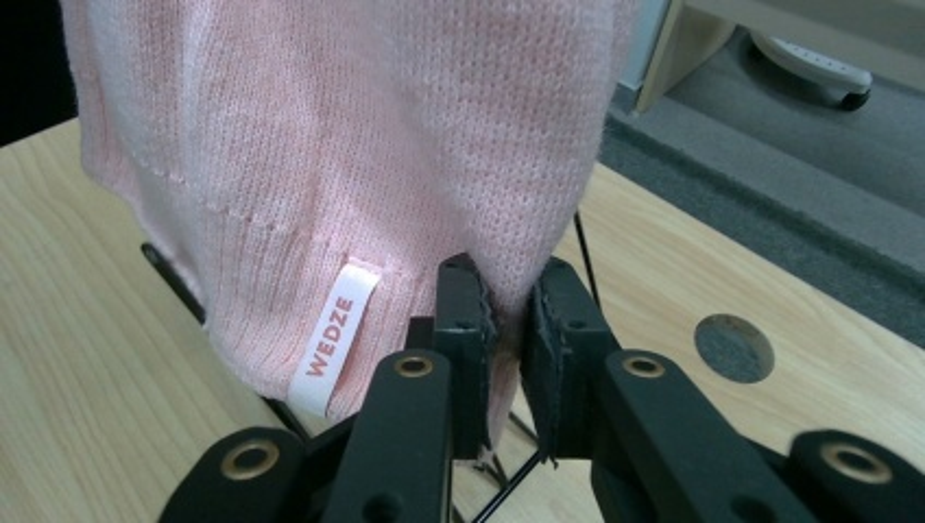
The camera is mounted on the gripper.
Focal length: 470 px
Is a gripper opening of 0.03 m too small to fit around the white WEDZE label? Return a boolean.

false

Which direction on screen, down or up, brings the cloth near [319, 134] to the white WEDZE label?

down

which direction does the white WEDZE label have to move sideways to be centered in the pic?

right

